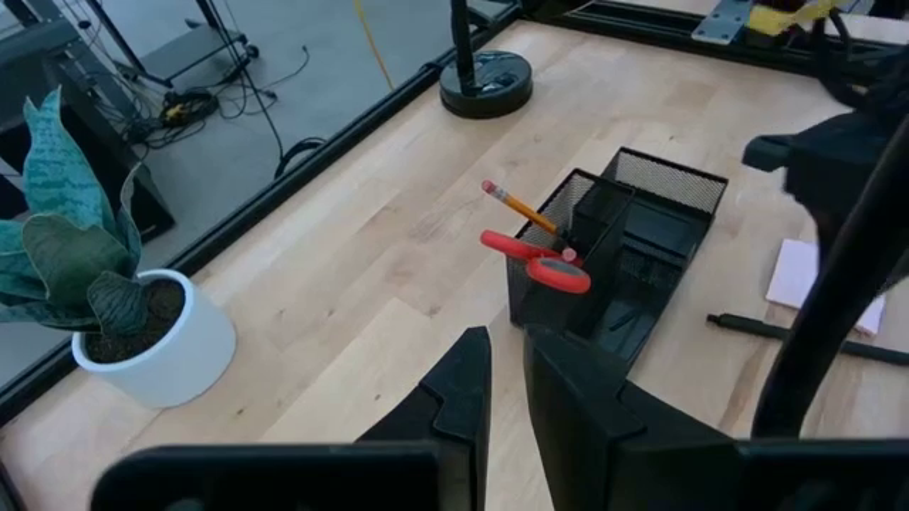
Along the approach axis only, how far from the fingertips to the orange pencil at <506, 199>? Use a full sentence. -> Depth-wise, along the approach, the orange pencil at <506, 199> lies in front of the fingers by 20 centimetres.
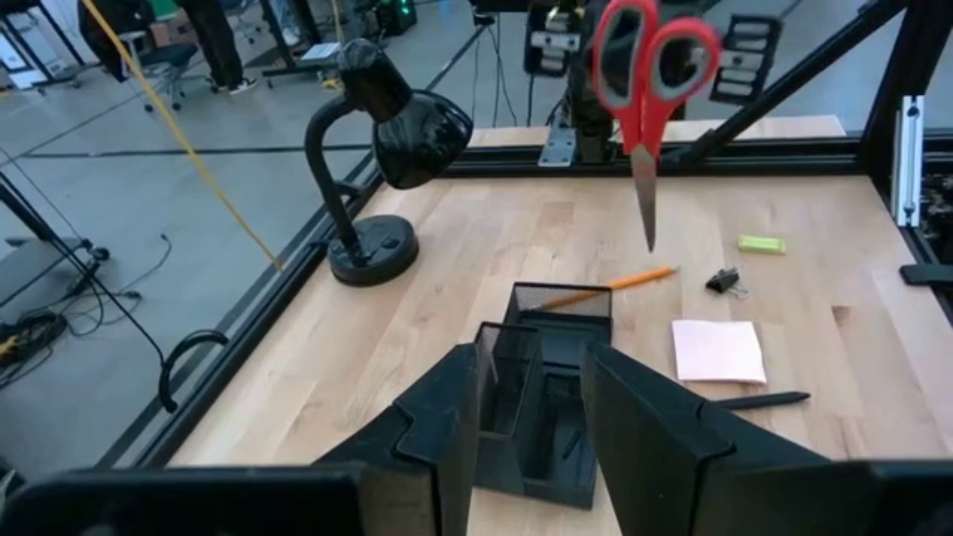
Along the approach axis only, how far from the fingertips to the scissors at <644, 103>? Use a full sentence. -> Depth-wise, along the approach, the scissors at <644, 103> lies in front of the fingers by 22 centimetres.
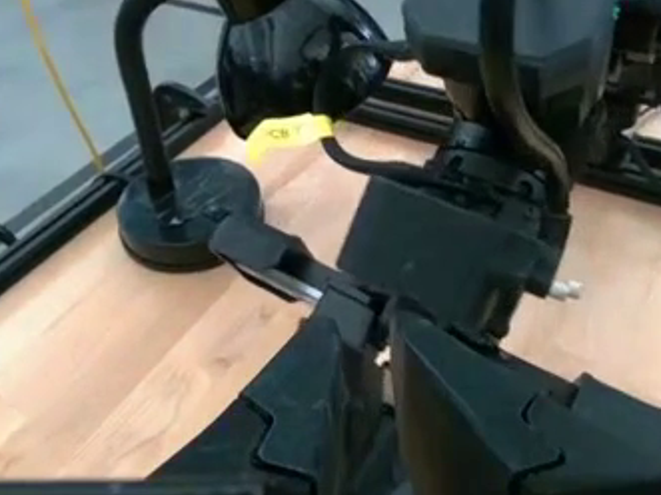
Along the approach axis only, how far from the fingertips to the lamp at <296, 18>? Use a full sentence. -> Depth-wise, along the approach, the lamp at <296, 18> lies in front of the fingers by 34 centimetres.
